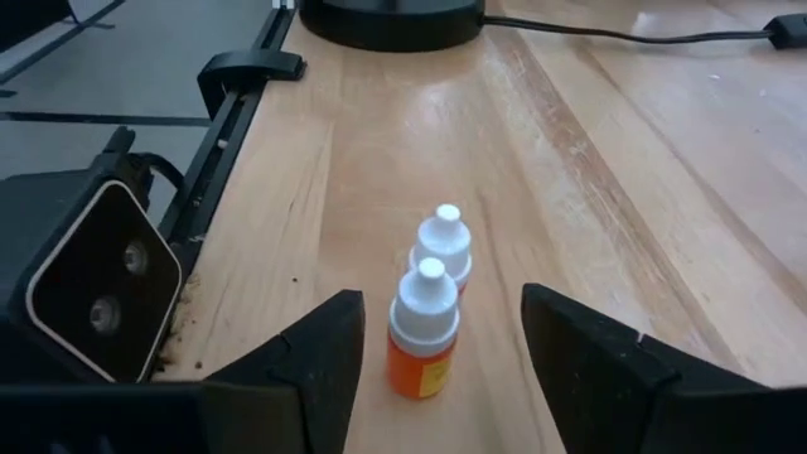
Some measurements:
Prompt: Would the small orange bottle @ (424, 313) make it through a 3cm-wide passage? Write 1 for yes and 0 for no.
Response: 1

